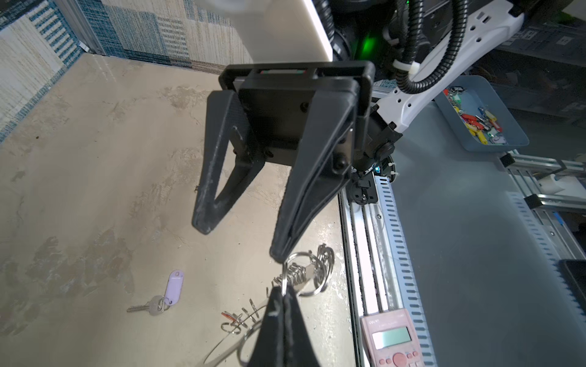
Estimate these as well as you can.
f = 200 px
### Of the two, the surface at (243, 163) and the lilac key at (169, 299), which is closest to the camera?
The surface at (243, 163) is closer to the camera.

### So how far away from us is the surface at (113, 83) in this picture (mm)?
Approximately 524 mm.

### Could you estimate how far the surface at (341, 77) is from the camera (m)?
About 0.109 m.

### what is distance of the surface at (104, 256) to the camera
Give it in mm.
The camera is 344 mm from the surface at (104, 256).

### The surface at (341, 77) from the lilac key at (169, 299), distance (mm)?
Roughly 384 mm in a straight line.

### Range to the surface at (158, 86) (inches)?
I'd estimate 21.3 in.

